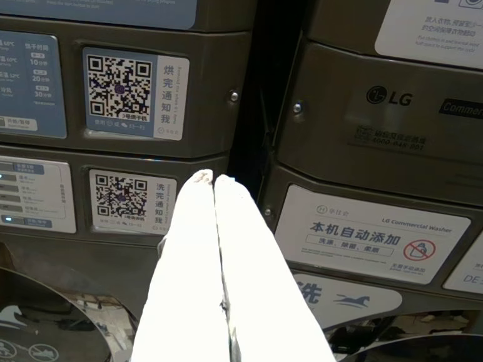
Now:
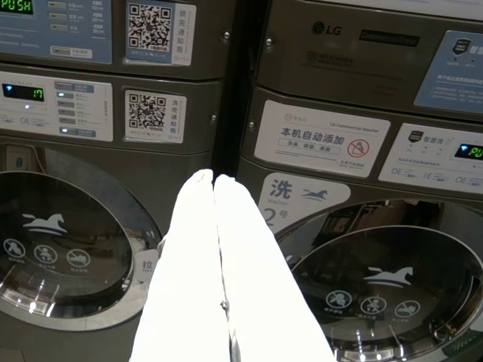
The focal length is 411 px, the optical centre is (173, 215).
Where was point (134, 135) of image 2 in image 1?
[105, 224]
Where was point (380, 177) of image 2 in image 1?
[447, 285]
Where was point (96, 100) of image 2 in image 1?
[48, 184]
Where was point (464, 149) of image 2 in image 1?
out of view
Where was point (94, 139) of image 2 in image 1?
[50, 229]
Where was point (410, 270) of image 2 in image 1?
out of view
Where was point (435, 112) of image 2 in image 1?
out of view
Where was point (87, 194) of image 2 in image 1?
[48, 288]
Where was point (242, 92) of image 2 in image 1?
[254, 165]
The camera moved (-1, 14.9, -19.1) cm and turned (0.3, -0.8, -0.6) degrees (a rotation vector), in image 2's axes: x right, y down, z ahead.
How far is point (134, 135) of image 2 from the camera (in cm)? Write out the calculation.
Match in image 1: (105, 224)
Lens distortion: small
Without the rotation = (105, 224) rotated by (-0.3, 0.8, 0.6) degrees = (111, 225)
Parallax in y = 225 - 135 = 90 px
Pixels from centre = 225 - 215 = 10 px
Depth = (focal length * move down - pixels from centre * move ahead) / parallax = (411 * 14.9 - 10 * (-19.1)) / 90 = (6123.9 - (-191)) / 90 = 6314.9 / 90 = 70.2 cm
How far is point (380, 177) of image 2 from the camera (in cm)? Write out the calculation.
Match in image 1: (447, 285)
Lens distortion: small
Without the rotation = (447, 285) rotated by (-0.3, 0.8, 0.6) degrees = (455, 291)
Parallax in y = 291 - 177 = 114 px
Pixels from centre = 291 - 215 = 76 px
Depth = (focal length * move down - pixels from centre * move ahead) / parallax = (411 * 14.9 - 76 * (-19.1)) / 114 = (6123.9 - (-1451.6)) / 114 = 7575.5 / 114 = 66.5 cm
